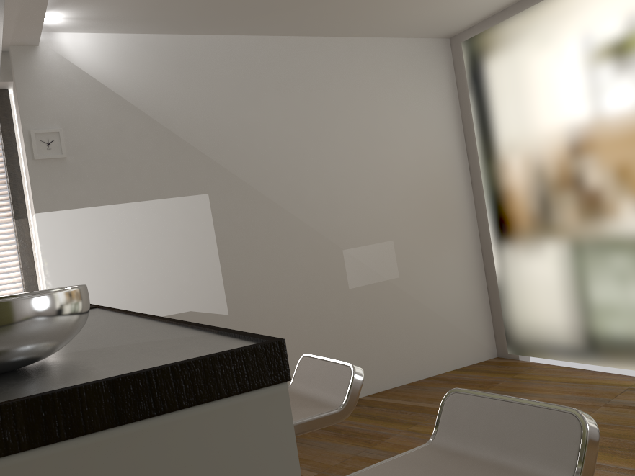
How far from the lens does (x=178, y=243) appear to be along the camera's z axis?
14.0 feet

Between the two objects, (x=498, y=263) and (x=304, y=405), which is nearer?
(x=304, y=405)

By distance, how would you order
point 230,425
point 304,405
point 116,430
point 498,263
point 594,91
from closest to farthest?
point 116,430 < point 230,425 < point 304,405 < point 594,91 < point 498,263

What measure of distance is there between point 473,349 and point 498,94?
209 centimetres

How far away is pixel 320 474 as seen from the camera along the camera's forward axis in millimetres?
3388

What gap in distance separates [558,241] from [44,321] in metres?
4.37

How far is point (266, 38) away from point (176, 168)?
47.2 inches

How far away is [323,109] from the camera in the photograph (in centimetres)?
483

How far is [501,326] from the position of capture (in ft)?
17.6

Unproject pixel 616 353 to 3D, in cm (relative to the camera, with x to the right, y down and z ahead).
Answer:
(205, 79, 437)

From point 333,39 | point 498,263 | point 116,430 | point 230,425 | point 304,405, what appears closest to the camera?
point 116,430

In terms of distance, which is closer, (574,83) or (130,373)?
(130,373)

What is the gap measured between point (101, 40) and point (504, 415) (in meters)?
3.67

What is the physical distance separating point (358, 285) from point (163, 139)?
1.79 m

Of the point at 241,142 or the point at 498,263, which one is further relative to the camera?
the point at 498,263

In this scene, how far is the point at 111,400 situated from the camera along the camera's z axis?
0.71 m

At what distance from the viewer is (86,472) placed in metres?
0.69

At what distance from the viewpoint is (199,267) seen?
4310 mm

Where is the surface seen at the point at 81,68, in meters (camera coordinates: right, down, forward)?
(-1.49, -1.07, 4.05)

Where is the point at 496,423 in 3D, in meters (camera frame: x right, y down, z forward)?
(0.38, 0.40, 1.36)

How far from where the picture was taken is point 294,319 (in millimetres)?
4605

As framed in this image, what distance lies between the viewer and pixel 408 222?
16.8ft

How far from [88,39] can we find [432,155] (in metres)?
2.76
